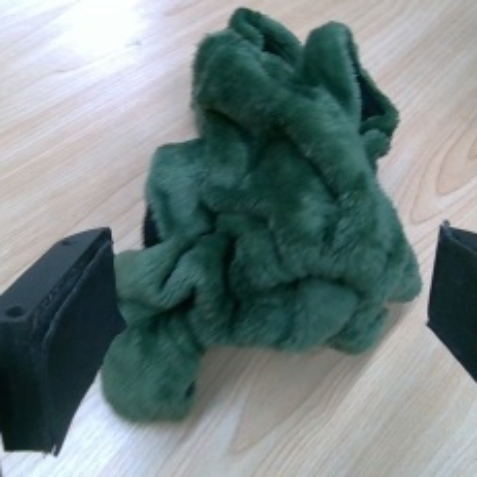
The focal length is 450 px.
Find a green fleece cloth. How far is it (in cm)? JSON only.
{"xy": [279, 263], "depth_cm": 14.2}
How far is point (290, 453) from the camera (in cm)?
18.8
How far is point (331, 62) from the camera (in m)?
0.159
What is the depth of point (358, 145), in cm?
14.7
